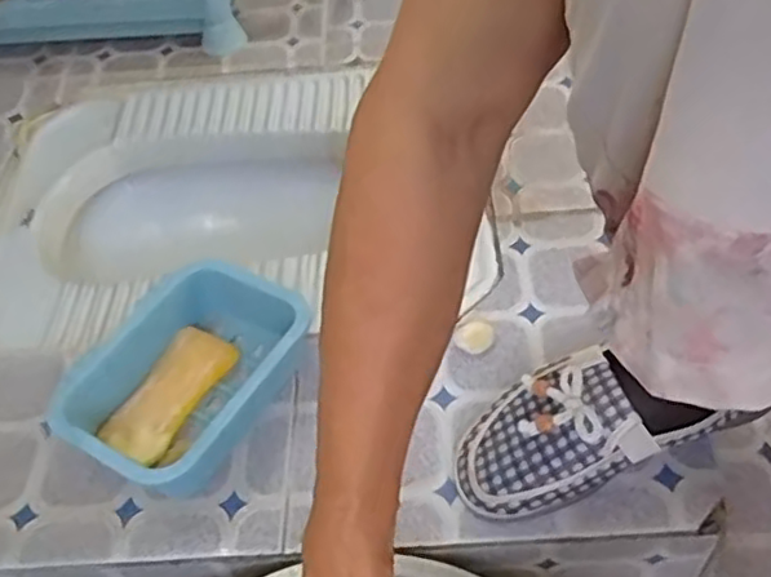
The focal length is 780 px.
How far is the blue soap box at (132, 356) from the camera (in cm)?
57.7
